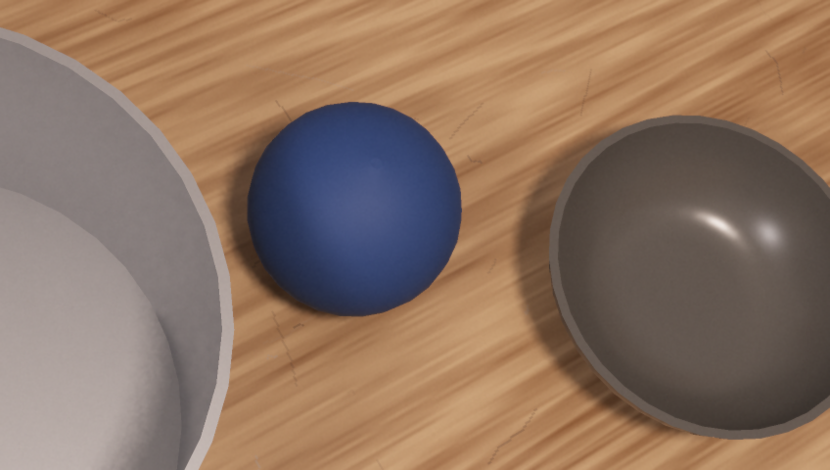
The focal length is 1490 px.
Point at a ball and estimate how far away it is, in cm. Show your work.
Pixel: (354, 209)
Edge pixels: (258, 161), (450, 256)
Size in pixels = sqrt((450 - 258)^2 + (256 - 161)^2) = 214 px
True size: about 6.5 cm
Depth = focal length * true size / size in pixels = 1490 * 6.5 / 214 = 45.3 cm
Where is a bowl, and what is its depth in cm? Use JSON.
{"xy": [698, 276], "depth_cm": 51.5}
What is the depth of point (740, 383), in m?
0.50
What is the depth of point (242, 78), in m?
0.51
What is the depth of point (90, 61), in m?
0.50
